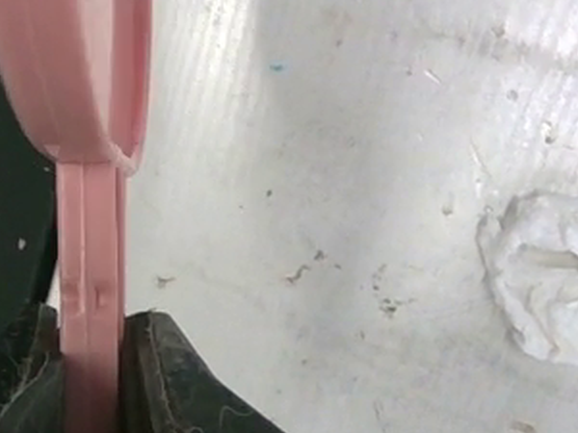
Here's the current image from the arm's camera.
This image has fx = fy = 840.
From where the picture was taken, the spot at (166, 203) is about 270 mm away.
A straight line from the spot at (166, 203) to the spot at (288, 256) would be 42 mm long.
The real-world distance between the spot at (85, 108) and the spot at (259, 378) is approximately 189 mm.
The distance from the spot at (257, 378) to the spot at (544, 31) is 132 mm.
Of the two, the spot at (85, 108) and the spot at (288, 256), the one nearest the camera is the spot at (85, 108).
